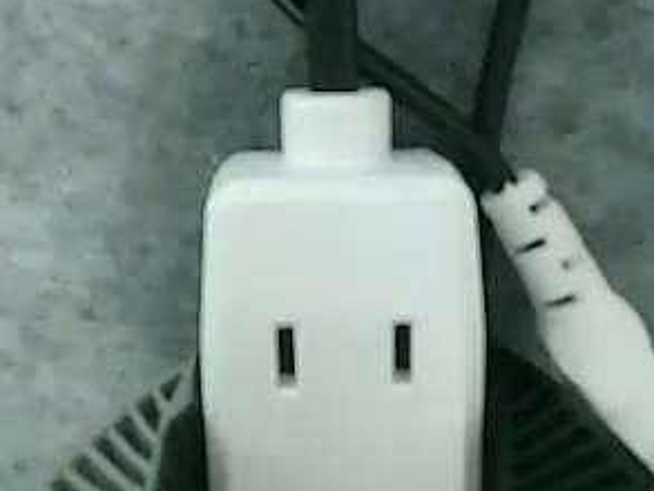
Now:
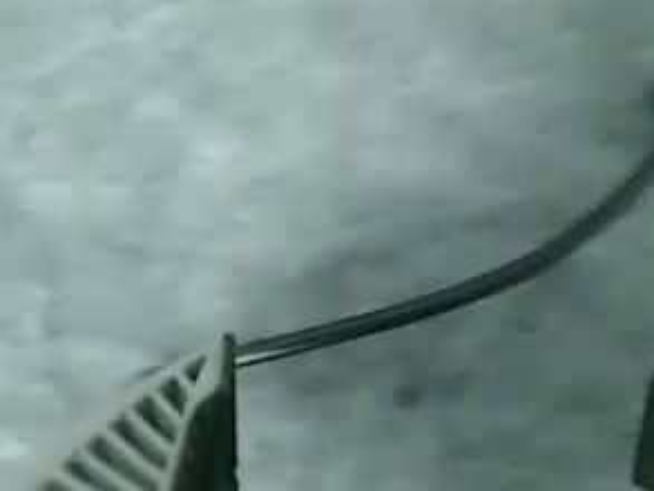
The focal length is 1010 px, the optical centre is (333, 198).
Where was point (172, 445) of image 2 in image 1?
on the gripper
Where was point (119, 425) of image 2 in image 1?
on the gripper
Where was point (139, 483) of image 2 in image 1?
on the gripper
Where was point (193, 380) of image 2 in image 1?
on the gripper
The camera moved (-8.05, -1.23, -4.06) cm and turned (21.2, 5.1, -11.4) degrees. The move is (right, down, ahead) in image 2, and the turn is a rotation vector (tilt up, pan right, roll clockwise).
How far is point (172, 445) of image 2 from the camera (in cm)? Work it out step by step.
In image 1: it moves with the camera, so can't triangulate
Depth by eye ≈ 10.2 cm
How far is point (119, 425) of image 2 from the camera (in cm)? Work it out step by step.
In image 1: it moves with the camera, so can't triangulate
Depth by eye ≈ 10.5 cm
